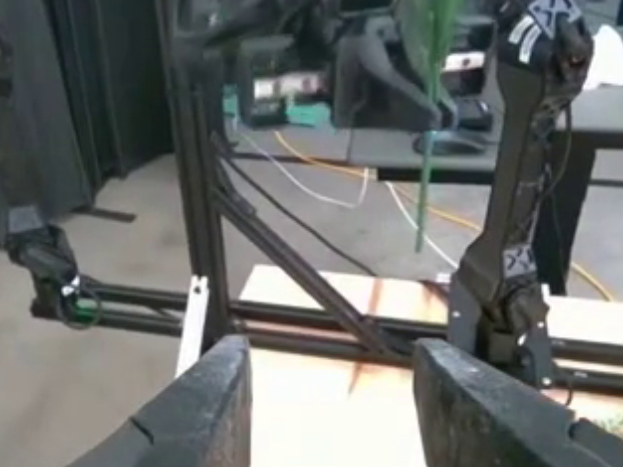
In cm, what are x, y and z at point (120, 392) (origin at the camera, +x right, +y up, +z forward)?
(-57.0, -47.5, 187.9)

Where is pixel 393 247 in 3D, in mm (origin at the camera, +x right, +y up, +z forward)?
(320, -57, 2566)

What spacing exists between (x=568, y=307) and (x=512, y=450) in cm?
89.6

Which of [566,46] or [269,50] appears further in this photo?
[566,46]

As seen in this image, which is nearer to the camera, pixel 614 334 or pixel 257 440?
pixel 257 440

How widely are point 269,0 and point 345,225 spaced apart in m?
2.30

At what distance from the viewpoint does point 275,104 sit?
400 millimetres

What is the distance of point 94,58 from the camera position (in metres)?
2.69

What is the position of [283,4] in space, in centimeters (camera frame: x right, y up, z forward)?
(-1.9, 15.4, 43.8)

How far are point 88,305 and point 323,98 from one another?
614mm

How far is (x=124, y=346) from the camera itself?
2052 millimetres

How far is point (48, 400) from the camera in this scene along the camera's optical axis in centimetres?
186.0

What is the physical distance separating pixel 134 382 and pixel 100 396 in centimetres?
10.6

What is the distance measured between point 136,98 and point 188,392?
3049 mm

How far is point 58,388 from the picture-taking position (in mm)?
1900

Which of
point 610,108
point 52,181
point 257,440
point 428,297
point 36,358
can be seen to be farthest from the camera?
point 52,181

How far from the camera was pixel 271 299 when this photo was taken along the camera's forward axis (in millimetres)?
918

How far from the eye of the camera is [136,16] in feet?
9.11

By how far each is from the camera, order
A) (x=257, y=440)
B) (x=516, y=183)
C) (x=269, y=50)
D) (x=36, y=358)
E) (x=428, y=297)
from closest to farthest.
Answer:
(x=269, y=50) → (x=516, y=183) → (x=257, y=440) → (x=428, y=297) → (x=36, y=358)

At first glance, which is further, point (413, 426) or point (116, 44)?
point (116, 44)

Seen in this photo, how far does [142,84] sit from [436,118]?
2.79m

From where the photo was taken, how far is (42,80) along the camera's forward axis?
244.5 centimetres

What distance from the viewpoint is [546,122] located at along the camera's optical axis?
1.990 feet
